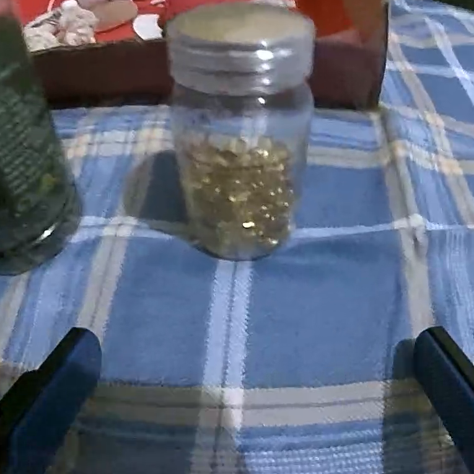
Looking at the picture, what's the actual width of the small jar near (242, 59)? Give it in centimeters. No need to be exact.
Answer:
about 4 cm
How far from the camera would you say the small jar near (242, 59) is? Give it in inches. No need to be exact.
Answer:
about 3 in
